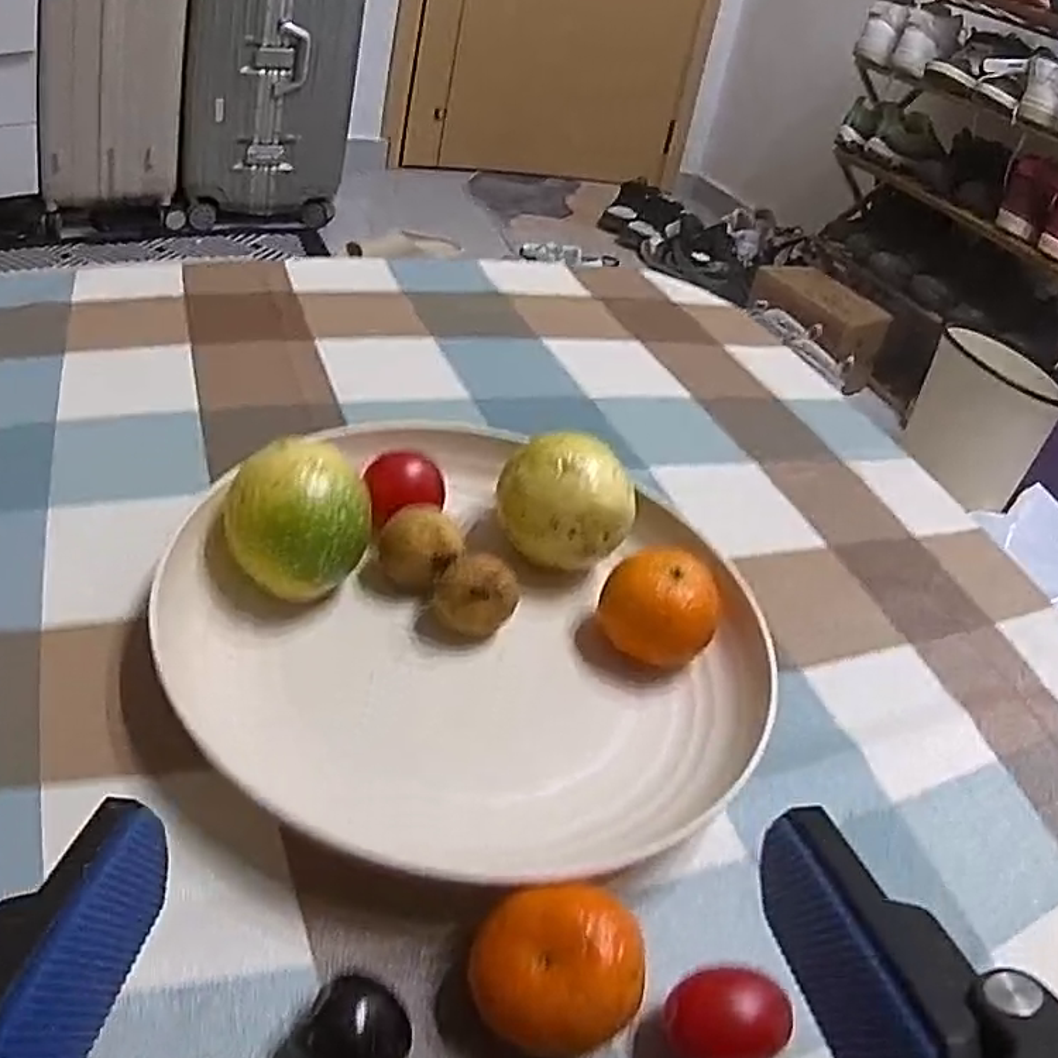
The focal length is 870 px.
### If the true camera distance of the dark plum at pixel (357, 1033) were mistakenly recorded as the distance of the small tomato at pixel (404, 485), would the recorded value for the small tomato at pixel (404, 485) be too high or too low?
too low

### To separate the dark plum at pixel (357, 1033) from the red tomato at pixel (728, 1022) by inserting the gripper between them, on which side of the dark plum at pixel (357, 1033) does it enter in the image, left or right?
right

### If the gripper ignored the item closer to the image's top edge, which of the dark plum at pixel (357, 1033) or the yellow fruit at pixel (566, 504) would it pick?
the dark plum

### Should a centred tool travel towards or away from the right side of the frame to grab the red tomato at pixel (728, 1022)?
towards

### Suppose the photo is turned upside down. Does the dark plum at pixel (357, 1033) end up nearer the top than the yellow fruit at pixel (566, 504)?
yes

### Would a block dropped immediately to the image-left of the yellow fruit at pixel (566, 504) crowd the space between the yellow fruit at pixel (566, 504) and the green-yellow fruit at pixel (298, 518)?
yes

